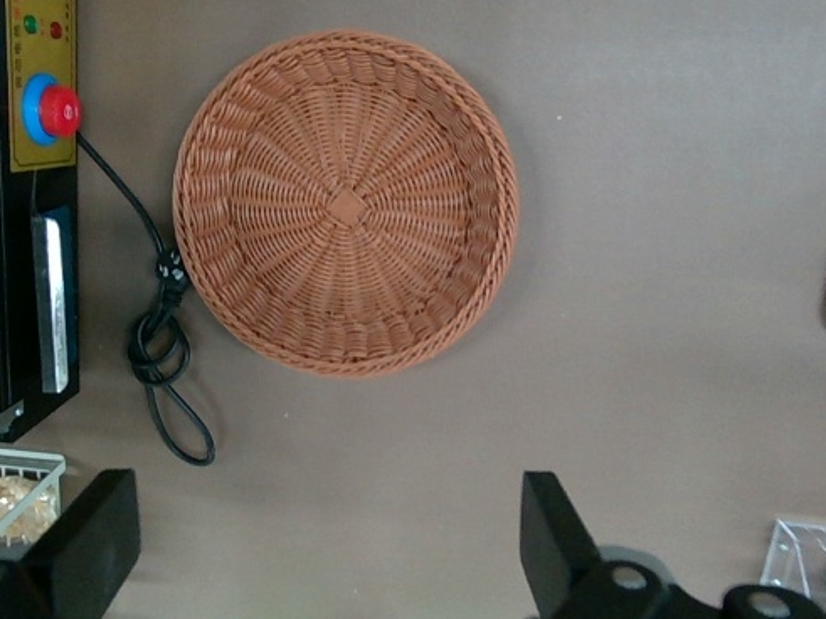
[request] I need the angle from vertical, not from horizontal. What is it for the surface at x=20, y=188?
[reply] 1 degree
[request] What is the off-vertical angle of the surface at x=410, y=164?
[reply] 90 degrees
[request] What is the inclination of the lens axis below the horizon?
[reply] 74 degrees
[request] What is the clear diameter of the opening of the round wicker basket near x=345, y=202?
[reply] 273 millimeters
